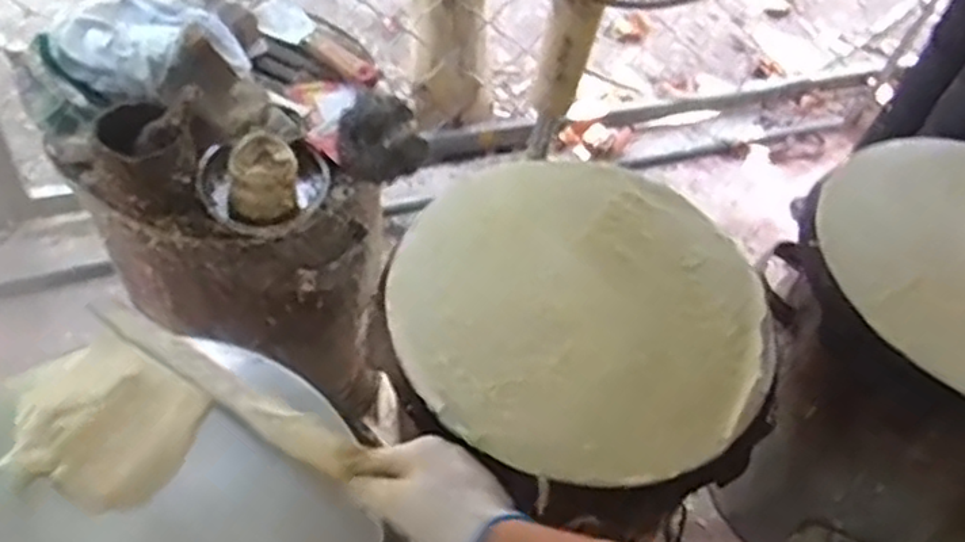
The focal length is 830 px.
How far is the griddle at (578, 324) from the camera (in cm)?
80.7
